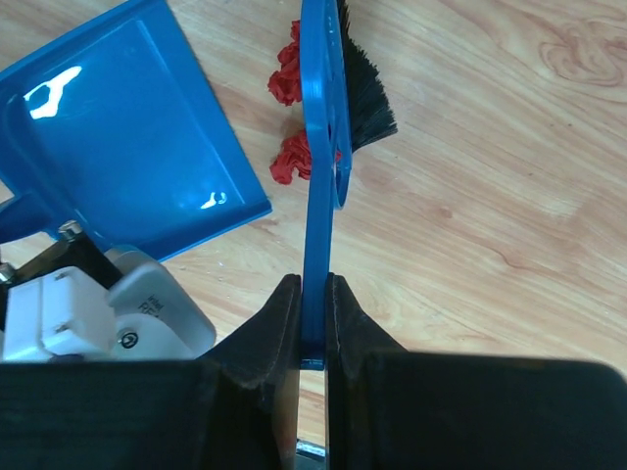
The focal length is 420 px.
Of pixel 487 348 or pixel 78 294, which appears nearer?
pixel 78 294

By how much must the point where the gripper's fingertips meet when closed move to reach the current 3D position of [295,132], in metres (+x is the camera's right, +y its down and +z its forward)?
(-0.003, -0.073, 0.081)

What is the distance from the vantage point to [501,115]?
0.718 ft

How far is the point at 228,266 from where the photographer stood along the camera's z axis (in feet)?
0.929

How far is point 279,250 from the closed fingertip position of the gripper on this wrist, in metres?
0.125

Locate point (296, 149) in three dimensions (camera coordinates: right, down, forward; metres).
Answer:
(-0.009, -0.046, 0.226)

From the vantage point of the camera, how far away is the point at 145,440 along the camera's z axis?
3.0cm

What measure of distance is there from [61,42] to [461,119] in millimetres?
205

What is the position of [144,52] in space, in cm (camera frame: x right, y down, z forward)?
(-8.5, -9.2, 20.9)

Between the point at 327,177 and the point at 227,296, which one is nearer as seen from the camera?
the point at 327,177

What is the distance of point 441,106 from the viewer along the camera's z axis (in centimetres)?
21.8

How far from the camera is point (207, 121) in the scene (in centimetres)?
22.8

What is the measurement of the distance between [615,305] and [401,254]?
154 millimetres

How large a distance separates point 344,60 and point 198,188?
0.111 m

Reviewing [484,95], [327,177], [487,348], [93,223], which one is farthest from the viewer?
[487,348]

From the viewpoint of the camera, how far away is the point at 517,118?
8.65 inches

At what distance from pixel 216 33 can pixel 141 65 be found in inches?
1.67

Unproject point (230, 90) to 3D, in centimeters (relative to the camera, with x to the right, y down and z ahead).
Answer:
(-4.3, -7.6, 21.9)

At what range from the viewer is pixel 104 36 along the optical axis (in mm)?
205

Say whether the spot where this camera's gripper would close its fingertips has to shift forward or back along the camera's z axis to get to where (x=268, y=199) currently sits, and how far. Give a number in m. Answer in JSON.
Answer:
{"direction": "forward", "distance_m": 0.104}

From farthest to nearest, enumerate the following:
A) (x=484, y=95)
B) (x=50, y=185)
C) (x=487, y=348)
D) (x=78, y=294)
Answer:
(x=487, y=348) > (x=50, y=185) > (x=484, y=95) > (x=78, y=294)

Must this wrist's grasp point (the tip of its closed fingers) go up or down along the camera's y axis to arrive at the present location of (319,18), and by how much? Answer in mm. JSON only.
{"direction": "up", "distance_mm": 80}

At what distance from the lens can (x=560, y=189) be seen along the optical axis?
24.0cm

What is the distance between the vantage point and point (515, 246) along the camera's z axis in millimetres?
262

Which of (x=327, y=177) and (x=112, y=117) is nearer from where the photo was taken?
(x=327, y=177)

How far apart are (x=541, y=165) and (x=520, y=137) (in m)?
0.022

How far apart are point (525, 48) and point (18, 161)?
266mm
